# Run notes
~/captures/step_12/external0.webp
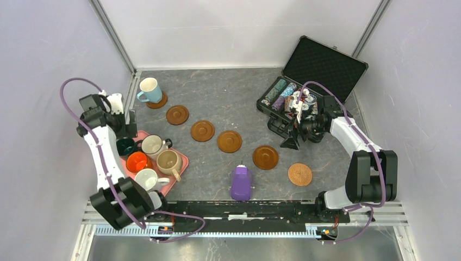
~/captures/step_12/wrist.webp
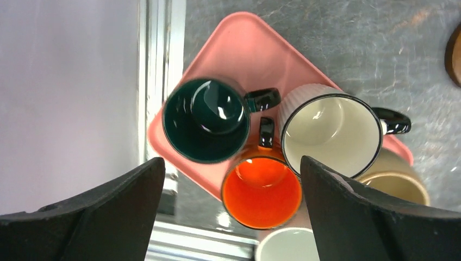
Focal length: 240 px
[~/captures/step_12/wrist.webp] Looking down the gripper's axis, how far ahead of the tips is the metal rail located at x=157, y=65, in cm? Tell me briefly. About 19.4 cm.
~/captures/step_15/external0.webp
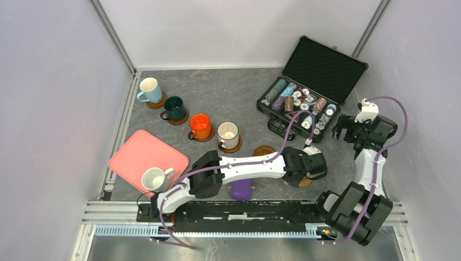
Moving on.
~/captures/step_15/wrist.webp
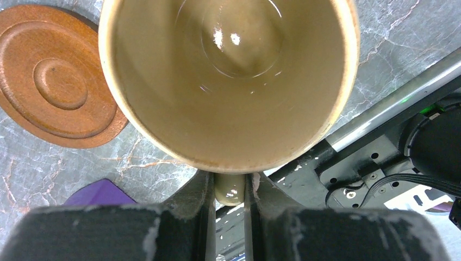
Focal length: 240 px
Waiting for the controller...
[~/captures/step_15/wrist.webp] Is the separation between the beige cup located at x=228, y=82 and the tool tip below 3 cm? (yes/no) No.
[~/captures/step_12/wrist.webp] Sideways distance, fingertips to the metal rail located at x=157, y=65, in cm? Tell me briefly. Should be 10.1 cm left.
